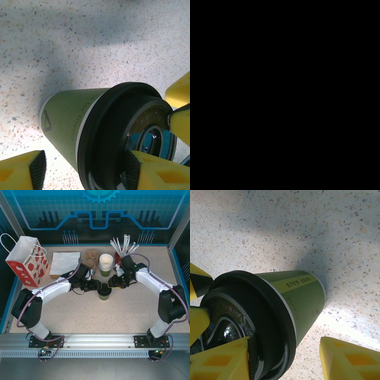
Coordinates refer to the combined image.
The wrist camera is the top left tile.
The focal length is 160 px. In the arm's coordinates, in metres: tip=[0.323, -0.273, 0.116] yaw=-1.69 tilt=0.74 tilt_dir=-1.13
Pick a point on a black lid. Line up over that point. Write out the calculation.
Black lid: pixel (107, 137)
Where the gripper would land: (84, 158)
Gap right in the picture ≈ 0.009 m
Gap up in the picture ≈ 0.013 m
Picture right, in the arm's axes = (cos(yaw), sin(yaw)) = (cos(-1.69), sin(-1.69)) = (-0.119, -0.993)
Picture up, in the arm's axes = (-sin(yaw), cos(yaw)) = (0.993, -0.119)
Move = gap right × picture right + gap up × picture up = 0.009 × (-0.119, -0.993) + 0.013 × (0.993, -0.119) = (0.012, -0.010) m
New position = tip + move = (0.323, -0.273) + (0.012, -0.010) = (0.335, -0.283) m
Distance to move = √(0.012² + (-0.010)²) = 0.016 m
Lined up to begin with (within 0.02 m)? 0.016 < 0.02, so yes
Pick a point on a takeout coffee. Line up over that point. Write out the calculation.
Takeout coffee: pixel (68, 124)
Where the gripper would land: (84, 158)
Gap right in the picture ≈ 0.004 m
Gap up in the picture ≈ 0.015 m
Picture right, in the arm's axes = (cos(yaw), sin(yaw)) = (cos(-1.69), sin(-1.69)) = (-0.119, -0.993)
Picture up, in the arm's axes = (-sin(yaw), cos(yaw)) = (0.993, -0.119)
Move = gap right × picture right + gap up × picture up = 0.004 × (-0.119, -0.993) + 0.015 × (0.993, -0.119) = (0.014, -0.006) m
New position = tip + move = (0.323, -0.273) + (0.014, -0.006) = (0.337, -0.279) m
Distance to move = √(0.014² + (-0.006)²) = 0.015 m
Lined up to begin with (within 0.02 m)? 0.015 < 0.02, so yes
